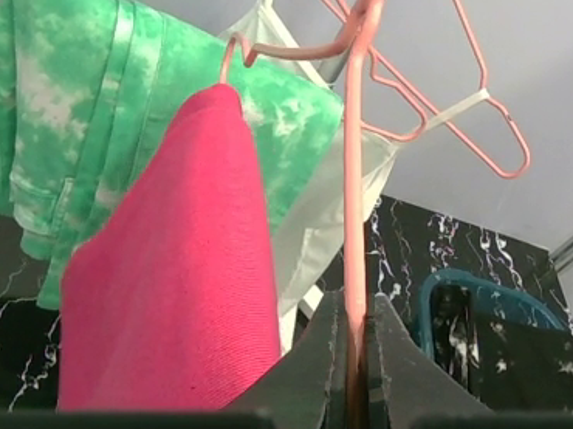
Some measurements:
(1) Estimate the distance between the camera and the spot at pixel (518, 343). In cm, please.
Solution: About 76.0 cm.
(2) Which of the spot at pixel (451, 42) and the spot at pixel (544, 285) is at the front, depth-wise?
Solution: The spot at pixel (451, 42).
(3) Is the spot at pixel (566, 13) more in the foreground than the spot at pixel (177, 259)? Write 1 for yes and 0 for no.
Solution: 0
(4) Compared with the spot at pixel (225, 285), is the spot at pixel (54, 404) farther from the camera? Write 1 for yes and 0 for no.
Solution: 1
